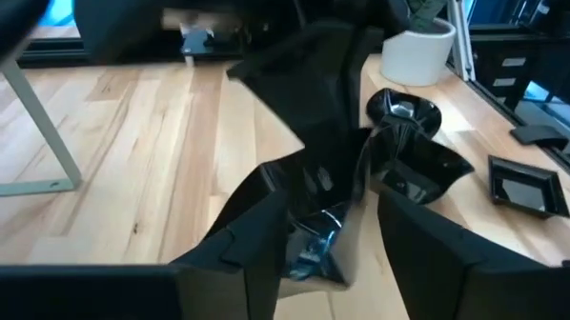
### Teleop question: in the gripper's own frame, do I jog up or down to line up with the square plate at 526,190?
Move the gripper down.

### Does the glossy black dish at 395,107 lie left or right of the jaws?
Right.

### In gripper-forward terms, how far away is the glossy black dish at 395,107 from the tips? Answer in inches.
10.5 in or so.

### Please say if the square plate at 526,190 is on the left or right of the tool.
The answer is right.

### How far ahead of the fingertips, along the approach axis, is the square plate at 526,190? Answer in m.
That'd be 0.157 m.

